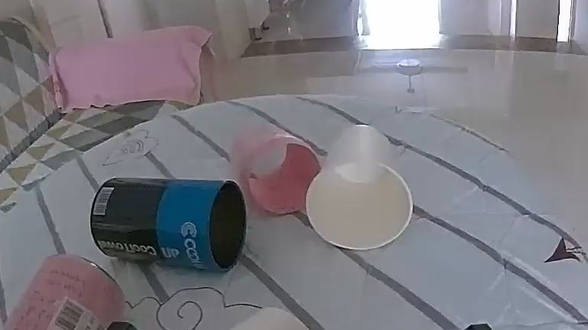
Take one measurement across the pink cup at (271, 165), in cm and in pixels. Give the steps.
Real size ≈ 6.1 cm
Edge pixels: (255, 205), (286, 132)
Size in the image = √((286 − 255)² + (205 − 132)²) = 79 px
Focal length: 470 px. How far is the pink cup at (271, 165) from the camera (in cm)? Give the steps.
Distance = focal length × real size / size in the image = 470 × 6.1 / 79 = 36.3 cm
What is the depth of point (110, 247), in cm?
33.5
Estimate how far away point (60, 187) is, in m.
0.458
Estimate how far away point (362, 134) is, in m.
0.352
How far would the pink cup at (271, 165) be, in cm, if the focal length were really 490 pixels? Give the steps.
Distance = focal length × real size / size in the image = 490 × 6.1 / 79 = 37.8 cm
